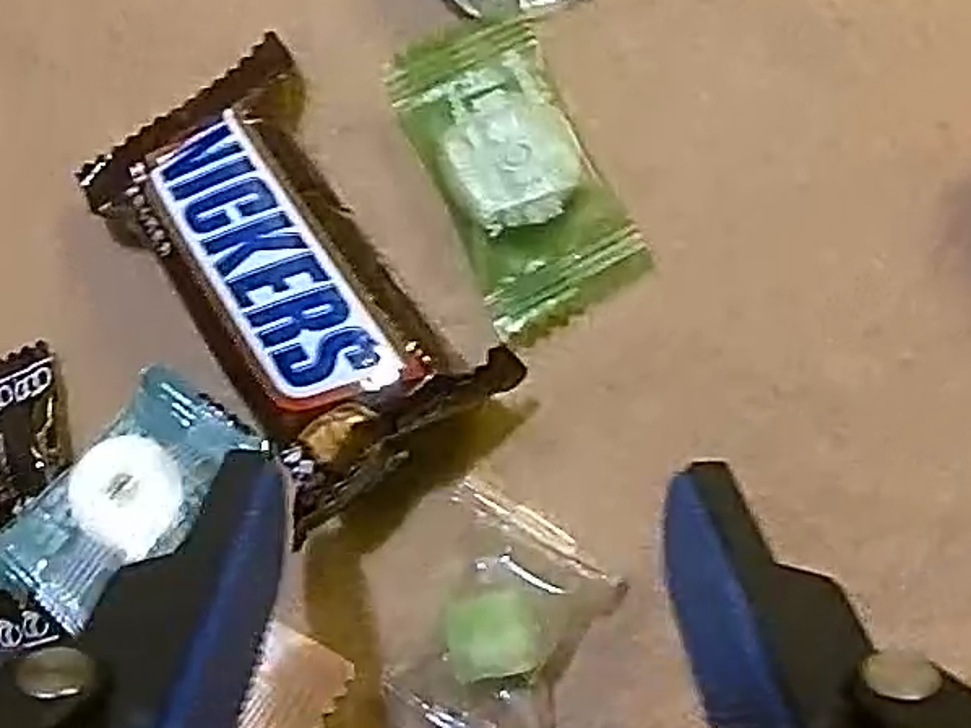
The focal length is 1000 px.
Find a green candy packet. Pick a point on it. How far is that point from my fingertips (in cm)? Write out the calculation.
Where the fingertips would meet: at (473, 502), depth ≈ 12.9 cm
Green candy packet: at (552, 239), depth ≈ 14.7 cm
Ahead = object depth - fingertip depth = 14.7 - 12.9 = 1.8 cm
Right of the fingertips ≈ 1.2 cm
Down from the fingertips ≈ -3.5 cm
Total distance = sqrt(ahead^2 + right^2 + down^2) = sqrt(1.8^2 + 1.2^2 + (-3.5)^2) = 4.1 cm
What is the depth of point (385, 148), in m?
0.160
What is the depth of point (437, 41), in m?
0.158
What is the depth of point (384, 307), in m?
0.136
